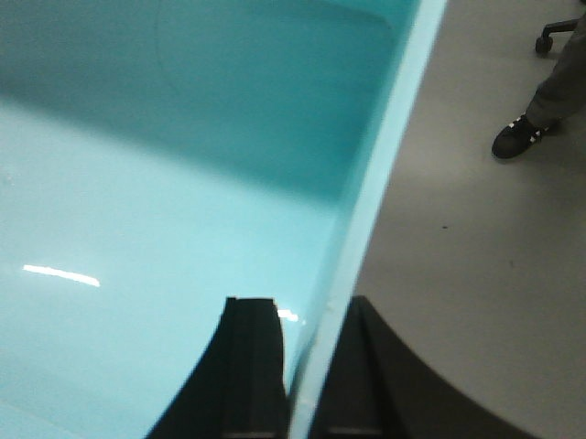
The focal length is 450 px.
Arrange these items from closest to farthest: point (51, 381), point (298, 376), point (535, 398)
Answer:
point (298, 376) < point (51, 381) < point (535, 398)

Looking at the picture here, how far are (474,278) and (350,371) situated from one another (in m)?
1.19

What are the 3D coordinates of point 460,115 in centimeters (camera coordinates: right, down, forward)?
(52.7, -28.0, 143.2)

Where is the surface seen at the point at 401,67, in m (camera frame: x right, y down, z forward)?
(0.030, -0.037, 0.124)

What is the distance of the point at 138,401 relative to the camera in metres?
0.21

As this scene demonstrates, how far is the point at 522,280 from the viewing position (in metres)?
1.19

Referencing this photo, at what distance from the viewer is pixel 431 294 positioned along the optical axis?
46.20 inches

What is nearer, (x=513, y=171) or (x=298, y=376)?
(x=298, y=376)

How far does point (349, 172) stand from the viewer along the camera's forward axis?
0.23 metres

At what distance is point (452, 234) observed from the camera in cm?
123.3

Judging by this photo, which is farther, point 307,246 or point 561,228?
point 561,228

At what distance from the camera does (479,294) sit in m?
1.17

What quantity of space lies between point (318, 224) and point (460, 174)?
3.951 feet

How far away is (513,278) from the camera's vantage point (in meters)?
1.18

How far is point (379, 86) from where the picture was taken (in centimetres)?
23.0

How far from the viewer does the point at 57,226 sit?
203mm

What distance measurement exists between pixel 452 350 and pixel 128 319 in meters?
1.10

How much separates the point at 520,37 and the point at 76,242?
1.71 metres

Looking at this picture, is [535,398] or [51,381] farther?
[535,398]

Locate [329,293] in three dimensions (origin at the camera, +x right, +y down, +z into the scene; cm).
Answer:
(0.8, 2.0, 10.4)

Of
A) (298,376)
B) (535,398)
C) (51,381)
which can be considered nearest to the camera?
(298,376)

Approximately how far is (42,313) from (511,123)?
142.2 centimetres

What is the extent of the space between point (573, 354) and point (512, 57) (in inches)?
37.29
